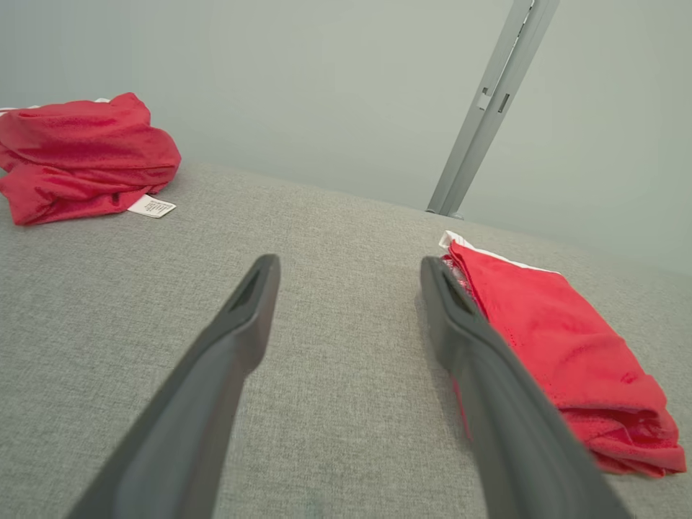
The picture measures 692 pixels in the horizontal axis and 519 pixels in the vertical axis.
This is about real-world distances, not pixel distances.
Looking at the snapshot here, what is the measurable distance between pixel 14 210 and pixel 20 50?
0.589 meters

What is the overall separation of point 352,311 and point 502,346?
7.62 inches

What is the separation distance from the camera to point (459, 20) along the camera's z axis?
0.575m

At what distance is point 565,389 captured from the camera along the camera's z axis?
0.192 metres

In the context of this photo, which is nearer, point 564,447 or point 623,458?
point 564,447

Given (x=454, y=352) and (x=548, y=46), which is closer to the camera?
(x=454, y=352)

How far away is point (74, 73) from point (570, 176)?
999 mm

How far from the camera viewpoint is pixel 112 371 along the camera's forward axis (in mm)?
187

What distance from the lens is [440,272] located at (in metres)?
0.099

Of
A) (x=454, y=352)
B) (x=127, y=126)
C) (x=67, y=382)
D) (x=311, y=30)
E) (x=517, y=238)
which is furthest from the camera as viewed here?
(x=311, y=30)

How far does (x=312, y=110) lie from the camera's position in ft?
2.150

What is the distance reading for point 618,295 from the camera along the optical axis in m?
0.403

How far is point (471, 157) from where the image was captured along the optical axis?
722 millimetres

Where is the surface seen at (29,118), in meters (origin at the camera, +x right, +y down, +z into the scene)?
(-0.239, -0.107, 0.245)

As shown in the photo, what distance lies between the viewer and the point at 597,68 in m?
0.625

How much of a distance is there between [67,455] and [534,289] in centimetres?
31.3

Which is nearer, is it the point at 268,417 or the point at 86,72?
the point at 268,417

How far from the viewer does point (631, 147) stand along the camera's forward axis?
0.709m

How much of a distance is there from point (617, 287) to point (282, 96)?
595 mm

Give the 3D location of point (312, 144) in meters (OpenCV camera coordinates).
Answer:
(-0.068, -0.230, 0.692)

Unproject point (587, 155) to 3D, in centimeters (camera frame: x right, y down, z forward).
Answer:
(49.5, -21.4, 71.9)

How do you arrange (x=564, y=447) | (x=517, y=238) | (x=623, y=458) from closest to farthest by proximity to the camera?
(x=564, y=447)
(x=623, y=458)
(x=517, y=238)

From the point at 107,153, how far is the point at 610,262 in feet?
2.004
